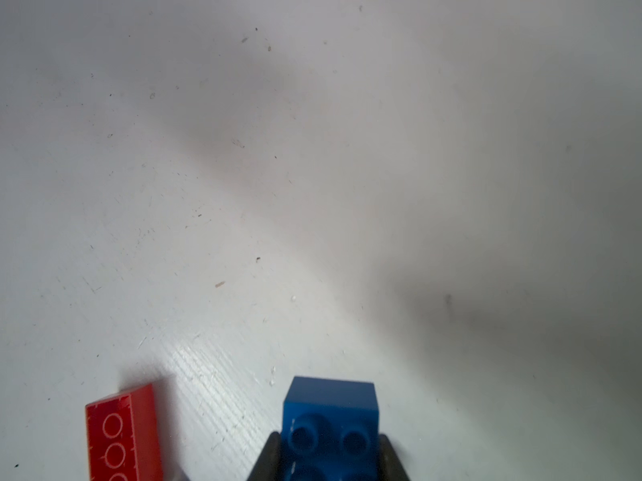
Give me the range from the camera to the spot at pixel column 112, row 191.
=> 215 mm
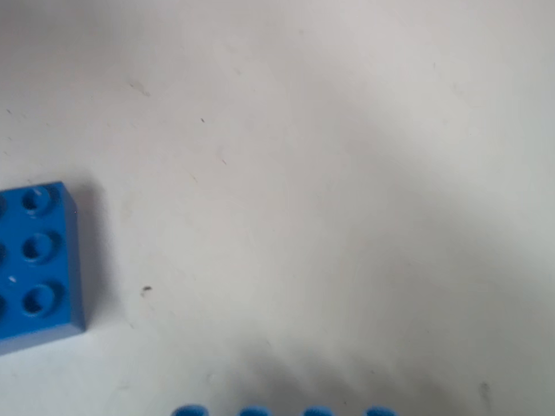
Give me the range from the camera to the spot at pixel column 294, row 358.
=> 156 mm
